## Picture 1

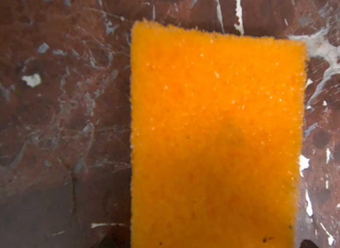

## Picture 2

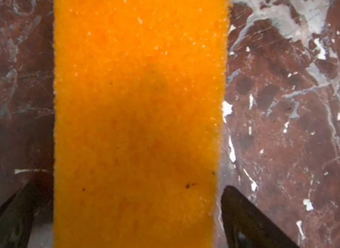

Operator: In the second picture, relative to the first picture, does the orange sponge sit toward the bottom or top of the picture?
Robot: top
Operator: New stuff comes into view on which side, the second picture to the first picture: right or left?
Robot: left
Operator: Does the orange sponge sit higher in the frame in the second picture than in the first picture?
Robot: yes
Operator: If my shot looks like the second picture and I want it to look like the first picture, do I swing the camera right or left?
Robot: left
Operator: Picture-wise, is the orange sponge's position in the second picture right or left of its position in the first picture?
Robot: left
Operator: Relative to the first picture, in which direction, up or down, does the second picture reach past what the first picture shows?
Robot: down
